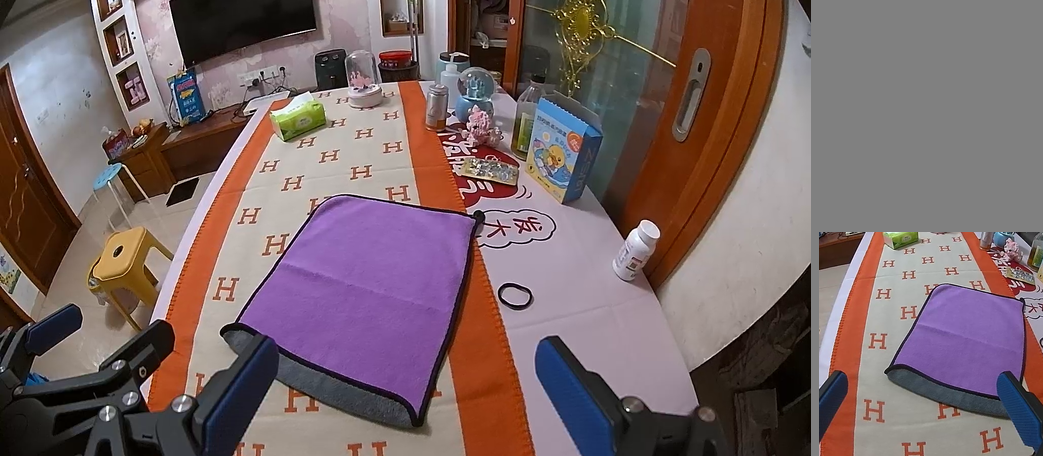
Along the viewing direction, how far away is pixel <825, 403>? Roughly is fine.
About 8 centimetres.
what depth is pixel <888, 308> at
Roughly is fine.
About 49 centimetres.
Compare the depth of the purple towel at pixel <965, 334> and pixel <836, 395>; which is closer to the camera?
Pixel <836, 395>.
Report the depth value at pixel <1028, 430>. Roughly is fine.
About 7 centimetres.
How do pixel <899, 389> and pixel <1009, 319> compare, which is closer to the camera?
Pixel <899, 389>.
